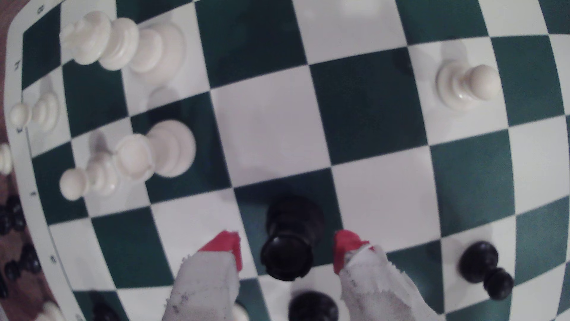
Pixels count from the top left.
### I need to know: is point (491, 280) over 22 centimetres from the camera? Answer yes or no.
No

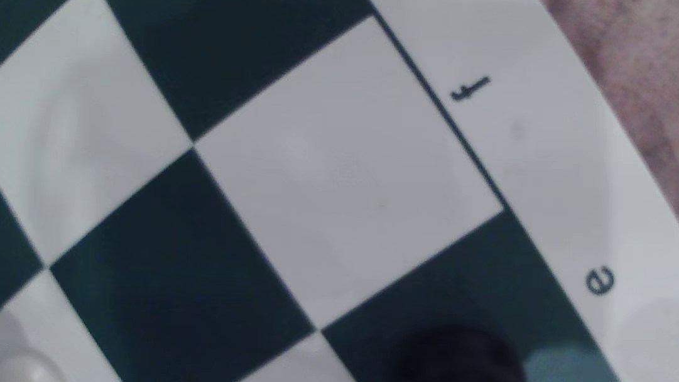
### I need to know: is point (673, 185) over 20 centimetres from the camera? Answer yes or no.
No

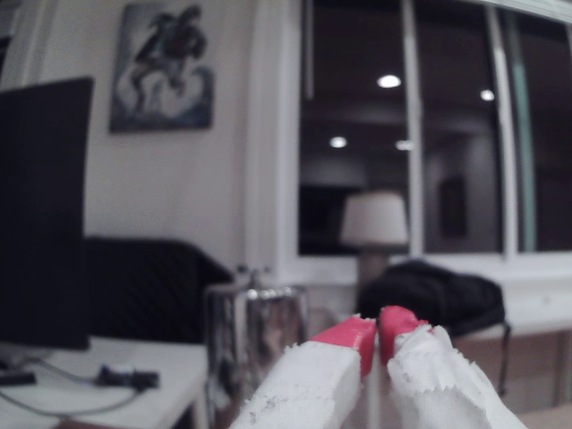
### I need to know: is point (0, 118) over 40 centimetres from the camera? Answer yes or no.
Yes

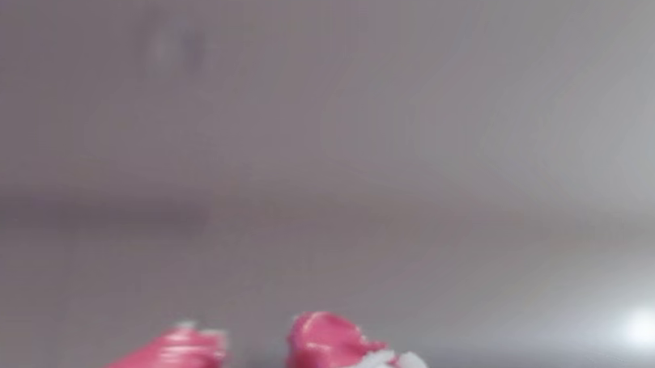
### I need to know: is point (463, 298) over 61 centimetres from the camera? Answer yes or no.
Yes

